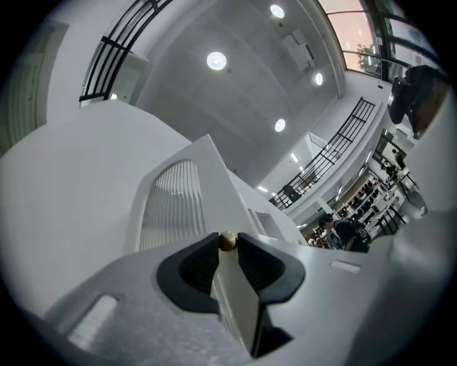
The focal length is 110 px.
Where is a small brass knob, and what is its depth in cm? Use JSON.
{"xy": [227, 241], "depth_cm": 8.7}
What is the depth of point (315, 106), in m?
3.767
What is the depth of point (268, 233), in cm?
87.2
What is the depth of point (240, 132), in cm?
459.1
